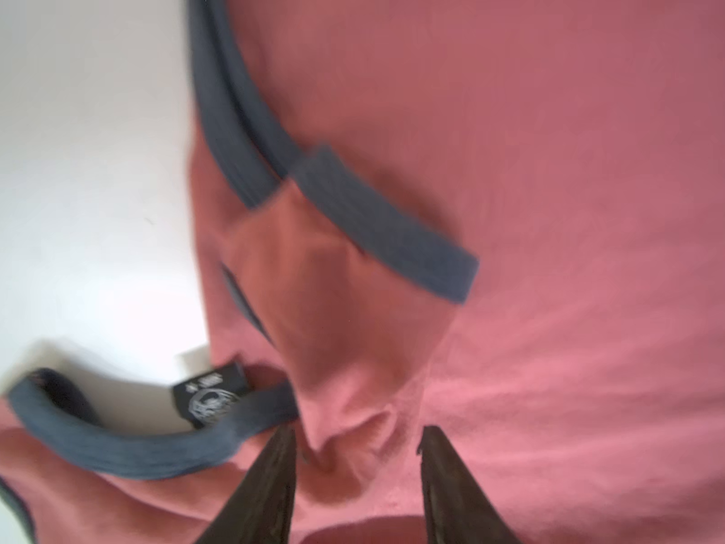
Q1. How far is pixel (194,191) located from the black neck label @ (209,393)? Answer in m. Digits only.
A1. 0.088

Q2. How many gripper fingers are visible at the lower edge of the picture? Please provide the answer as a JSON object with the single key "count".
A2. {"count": 2}

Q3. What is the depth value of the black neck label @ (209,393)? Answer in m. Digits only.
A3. 0.143

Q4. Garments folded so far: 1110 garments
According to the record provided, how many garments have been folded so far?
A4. 1110 garments

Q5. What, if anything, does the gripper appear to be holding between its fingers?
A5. Nothing; its fingers are open.

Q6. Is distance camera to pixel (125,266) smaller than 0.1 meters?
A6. No.

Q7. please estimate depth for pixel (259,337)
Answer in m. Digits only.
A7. 0.147

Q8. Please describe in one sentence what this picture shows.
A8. A reddish-pink fabric item with dark grey trim lies partly folded on a white surface, with two dark gripper fingers at the lower edge of the view.

